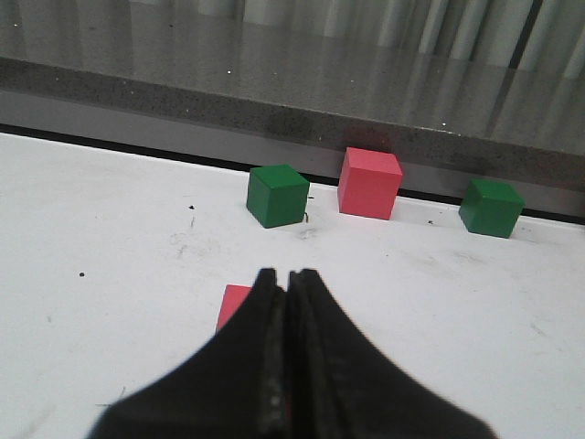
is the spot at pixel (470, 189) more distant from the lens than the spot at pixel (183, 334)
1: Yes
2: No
1
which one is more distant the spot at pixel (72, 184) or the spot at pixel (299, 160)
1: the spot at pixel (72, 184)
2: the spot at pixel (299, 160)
2
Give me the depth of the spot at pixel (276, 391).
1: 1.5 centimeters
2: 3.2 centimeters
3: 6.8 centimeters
3
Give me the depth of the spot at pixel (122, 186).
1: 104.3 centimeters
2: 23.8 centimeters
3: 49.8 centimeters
3
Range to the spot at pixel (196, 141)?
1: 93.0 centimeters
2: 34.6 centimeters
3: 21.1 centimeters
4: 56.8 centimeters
4
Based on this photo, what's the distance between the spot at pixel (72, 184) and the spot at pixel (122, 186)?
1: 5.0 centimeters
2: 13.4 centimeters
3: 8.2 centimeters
1
